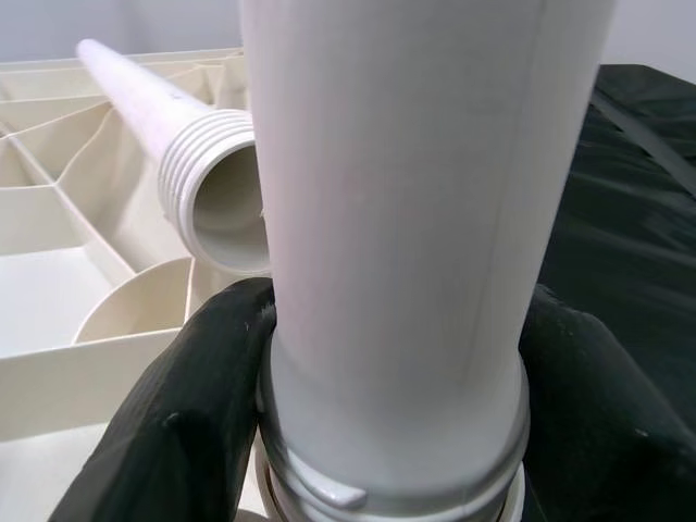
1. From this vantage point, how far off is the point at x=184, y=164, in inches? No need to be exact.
The depth is 5 inches.
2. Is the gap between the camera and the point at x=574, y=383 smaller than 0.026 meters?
no
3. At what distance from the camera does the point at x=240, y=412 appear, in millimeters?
61 millimeters, roughly.
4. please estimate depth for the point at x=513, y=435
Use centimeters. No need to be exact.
Approximately 6 centimeters.
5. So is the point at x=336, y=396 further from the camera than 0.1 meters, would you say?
no
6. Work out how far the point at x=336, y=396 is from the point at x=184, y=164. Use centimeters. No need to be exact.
That's roughly 9 centimeters.
